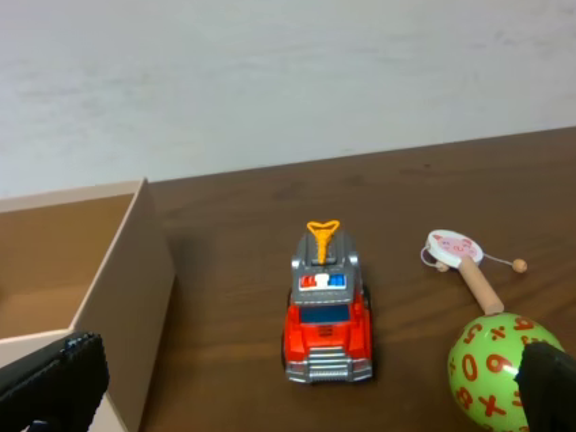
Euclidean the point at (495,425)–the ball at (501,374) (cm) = 3.1
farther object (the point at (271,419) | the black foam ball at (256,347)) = Black foam ball not visible
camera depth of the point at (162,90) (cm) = 56.7
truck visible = Yep
